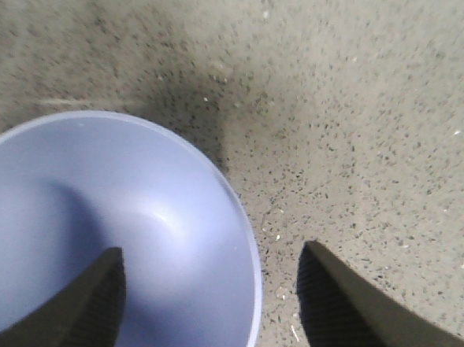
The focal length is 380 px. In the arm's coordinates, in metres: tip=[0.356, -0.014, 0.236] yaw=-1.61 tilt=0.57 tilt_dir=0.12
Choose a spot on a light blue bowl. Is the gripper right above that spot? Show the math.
Light blue bowl: pixel (74, 184)
Going straight down, the gripper lands at: (230, 263)
Offset right in the picture ≈ -0.087 m
Offset up in the picture ≈ 0.045 m
Picture right, in the arm's axes = (cos(yaw), sin(yaw)) = (cos(-1.61), sin(-1.61)) = (-0.039, -0.999)
Picture up, in the arm's axes = (-sin(yaw), cos(yaw)) = (0.999, -0.039)
Move = offset right * picture right + offset up * picture up = -0.087 * (-0.039, -0.999) + 0.045 * (0.999, -0.039) = (0.048, 0.085) m
Target = tip + move = (0.356, -0.014) + (0.048, 0.085) = (0.404, 0.071) m
Distance to move = sqrt(0.048^2 + 0.085^2) = 0.098 m
Lined up (within 0.02 m)? 0.098 >= 0.02, so no
